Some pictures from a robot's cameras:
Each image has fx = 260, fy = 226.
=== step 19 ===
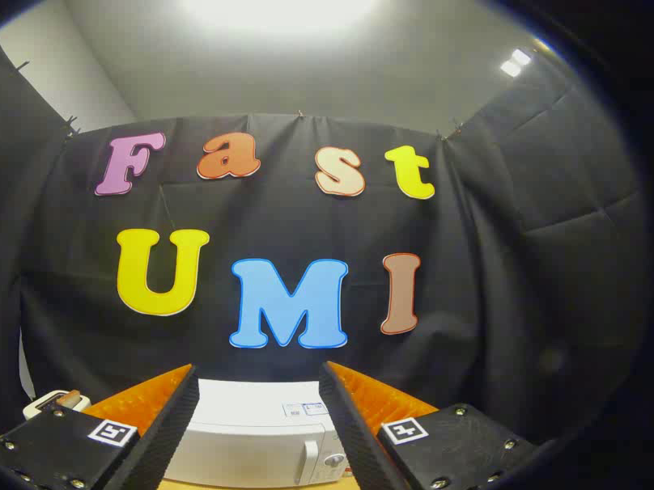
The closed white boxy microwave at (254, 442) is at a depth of 12 in.
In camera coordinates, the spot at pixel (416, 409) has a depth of 4 in.
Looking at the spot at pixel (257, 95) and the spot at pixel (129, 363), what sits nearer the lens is the spot at pixel (129, 363).
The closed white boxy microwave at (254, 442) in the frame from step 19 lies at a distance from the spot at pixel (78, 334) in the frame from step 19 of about 27 in.
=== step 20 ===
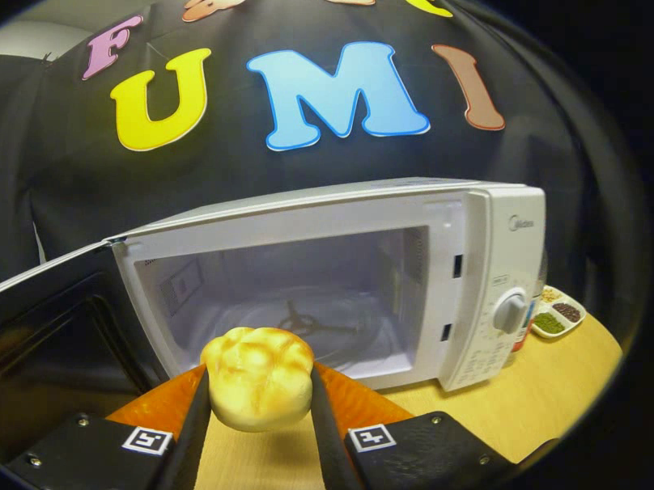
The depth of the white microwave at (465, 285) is 8 in.
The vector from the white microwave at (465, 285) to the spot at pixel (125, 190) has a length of 27 in.
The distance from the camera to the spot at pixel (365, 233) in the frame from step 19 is 33 in.
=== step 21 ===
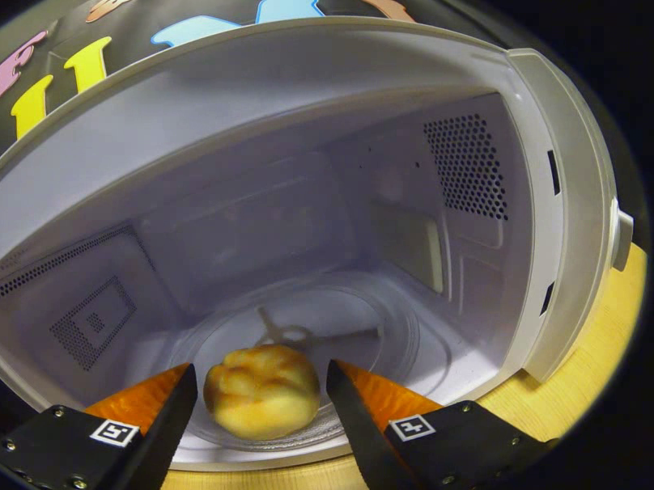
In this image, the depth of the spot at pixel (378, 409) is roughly 3 in.
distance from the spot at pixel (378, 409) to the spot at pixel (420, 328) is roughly 4 in
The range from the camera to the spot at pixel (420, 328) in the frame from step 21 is 7 in.
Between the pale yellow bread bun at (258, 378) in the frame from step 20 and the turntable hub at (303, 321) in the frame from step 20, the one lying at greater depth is the turntable hub.
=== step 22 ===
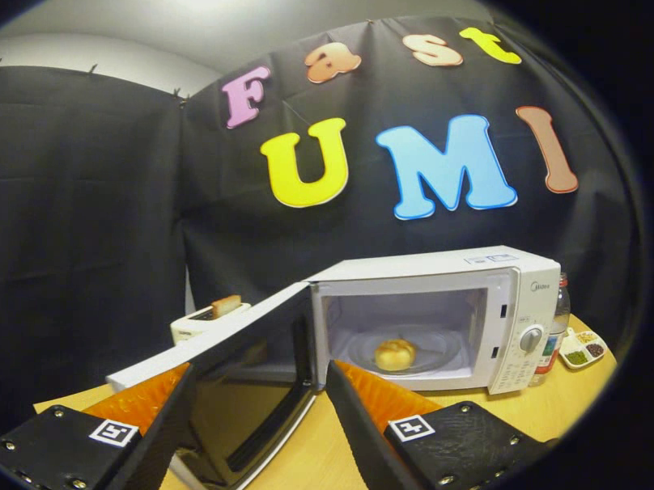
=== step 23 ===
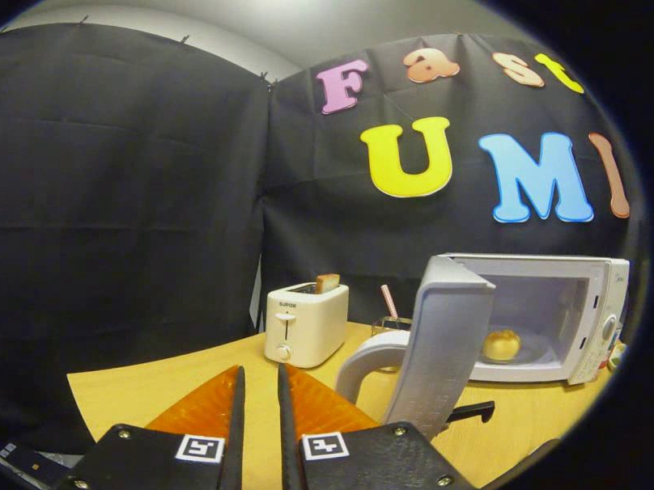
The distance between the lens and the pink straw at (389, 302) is 21 in.
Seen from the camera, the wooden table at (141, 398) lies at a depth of 10 in.
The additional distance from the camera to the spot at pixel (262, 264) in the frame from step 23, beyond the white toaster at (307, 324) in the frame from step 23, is 22 in.
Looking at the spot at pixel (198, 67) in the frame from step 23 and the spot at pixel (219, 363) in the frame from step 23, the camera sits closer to the spot at pixel (219, 363) in the frame from step 23.
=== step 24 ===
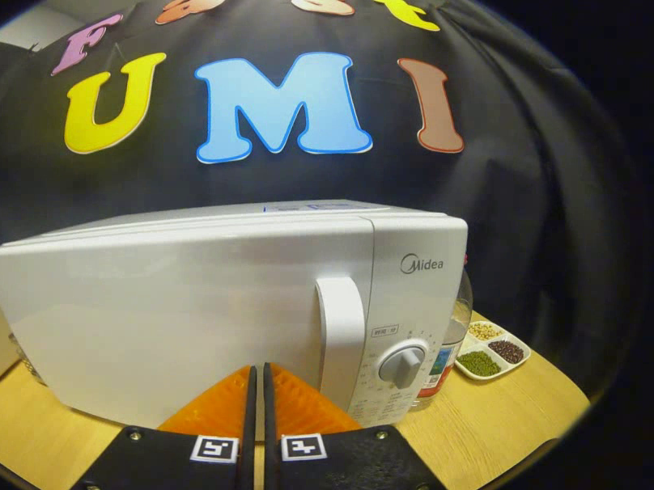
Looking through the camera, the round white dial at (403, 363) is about 6 in away.
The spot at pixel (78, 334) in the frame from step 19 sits 20 in from the camera.
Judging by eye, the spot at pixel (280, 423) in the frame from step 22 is 11 in from the camera.
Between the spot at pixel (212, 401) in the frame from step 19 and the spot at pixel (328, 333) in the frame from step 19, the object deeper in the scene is the spot at pixel (328, 333) in the frame from step 19.
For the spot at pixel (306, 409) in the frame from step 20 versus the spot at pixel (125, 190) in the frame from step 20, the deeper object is the spot at pixel (125, 190) in the frame from step 20.
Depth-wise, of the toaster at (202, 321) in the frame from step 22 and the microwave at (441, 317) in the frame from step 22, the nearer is the toaster.
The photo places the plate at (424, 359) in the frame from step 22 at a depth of 17 in.
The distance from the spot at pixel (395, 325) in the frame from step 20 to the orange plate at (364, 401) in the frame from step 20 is 9 in.
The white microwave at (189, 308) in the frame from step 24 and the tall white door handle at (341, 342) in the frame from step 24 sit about 3 in from each other.
